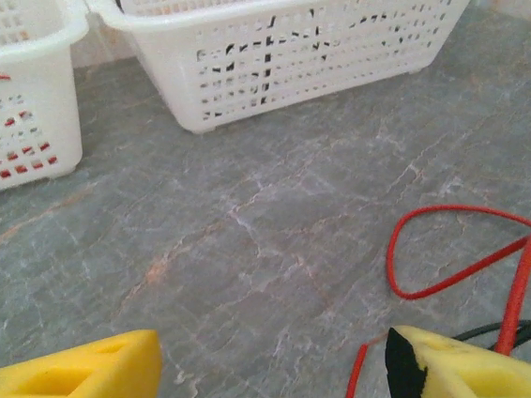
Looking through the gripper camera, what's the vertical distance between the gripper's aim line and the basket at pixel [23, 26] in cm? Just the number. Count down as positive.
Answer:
-7.9
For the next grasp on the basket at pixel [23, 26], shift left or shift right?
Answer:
left
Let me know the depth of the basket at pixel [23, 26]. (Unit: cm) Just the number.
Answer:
37.8
